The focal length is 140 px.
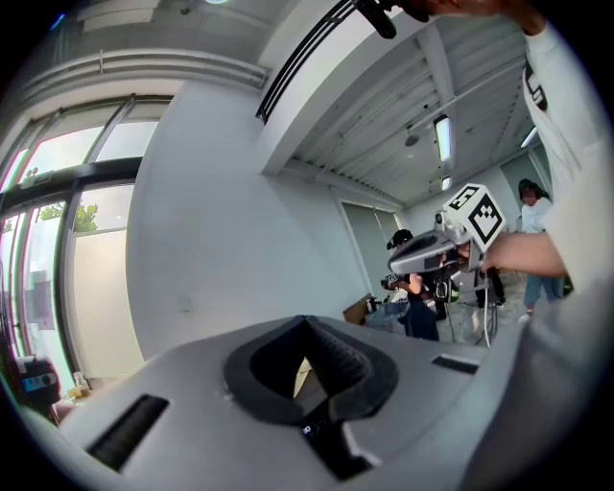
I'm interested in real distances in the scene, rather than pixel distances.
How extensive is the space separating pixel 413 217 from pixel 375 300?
4.46 m

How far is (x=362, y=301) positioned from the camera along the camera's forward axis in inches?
64.54

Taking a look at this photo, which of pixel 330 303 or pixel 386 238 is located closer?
pixel 330 303

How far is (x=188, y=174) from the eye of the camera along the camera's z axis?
0.93 meters

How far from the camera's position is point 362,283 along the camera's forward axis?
1.83 meters

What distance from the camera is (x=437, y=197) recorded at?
12.352 ft

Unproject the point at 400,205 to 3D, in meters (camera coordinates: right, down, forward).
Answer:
(3.266, -1.371, 4.419)

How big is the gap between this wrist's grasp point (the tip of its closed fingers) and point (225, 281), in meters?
0.99

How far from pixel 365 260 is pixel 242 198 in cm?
195.4

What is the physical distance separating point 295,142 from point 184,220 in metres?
1.12

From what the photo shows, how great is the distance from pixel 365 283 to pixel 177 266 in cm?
198.8

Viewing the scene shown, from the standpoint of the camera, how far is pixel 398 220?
4.39 m

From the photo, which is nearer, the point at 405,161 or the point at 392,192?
the point at 405,161

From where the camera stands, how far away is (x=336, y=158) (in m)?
1.89

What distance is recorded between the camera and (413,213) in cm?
448.4

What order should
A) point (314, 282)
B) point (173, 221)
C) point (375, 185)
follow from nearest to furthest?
1. point (173, 221)
2. point (314, 282)
3. point (375, 185)

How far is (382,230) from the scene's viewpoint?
321.9 centimetres

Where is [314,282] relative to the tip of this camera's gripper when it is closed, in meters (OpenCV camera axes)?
(0.067, 0.304, 1.246)

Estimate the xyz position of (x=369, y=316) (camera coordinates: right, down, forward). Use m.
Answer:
(0.741, 0.841, 1.510)

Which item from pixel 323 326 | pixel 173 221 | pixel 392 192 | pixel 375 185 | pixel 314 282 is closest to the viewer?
pixel 323 326

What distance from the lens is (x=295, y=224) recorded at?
1453 millimetres

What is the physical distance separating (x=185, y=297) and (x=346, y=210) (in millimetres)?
2480

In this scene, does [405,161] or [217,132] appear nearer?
[217,132]

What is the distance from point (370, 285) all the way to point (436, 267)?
199.1cm

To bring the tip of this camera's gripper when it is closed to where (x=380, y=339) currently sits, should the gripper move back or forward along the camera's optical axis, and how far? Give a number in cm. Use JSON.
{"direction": "back", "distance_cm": 4.5}

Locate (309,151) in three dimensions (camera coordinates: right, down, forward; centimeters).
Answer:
(3.9, -119.5, 164.6)

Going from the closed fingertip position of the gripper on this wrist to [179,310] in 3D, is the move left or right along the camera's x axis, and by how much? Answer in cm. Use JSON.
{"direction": "left", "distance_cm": 77.7}
